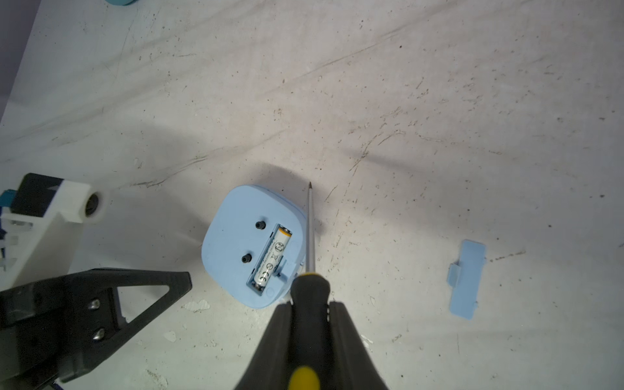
the point at 286,283 vs the point at 298,292, which is further away
(a) the point at 286,283 (b) the point at 298,292
a
Depth-wise, which is further back, the point at 195,157 or the point at 61,235?
(a) the point at 61,235 (b) the point at 195,157
b
how far apart the point at 492,232 and the point at 61,235
(a) 1.4in (b) 13.8in (c) 3.1in (d) 6.5in
b
Estimate the distance from the camera to the point at 90,344.
(a) 10.6in (b) 3.7in (c) 6.2in
c
How far is the point at 542,329 from me, looking through this camera?
(a) 13.9in (b) 6.5in
b
From this vantage point, how far off is the point at 492,232?
(a) 2.5in (b) 7.1in (c) 1.5in (d) 4.2in
b
What is the Euclidean distance between the point at 542,329 and the point at 195,157?
(a) 14.1in (b) 6.6in (c) 64.5in (d) 30.1in
a
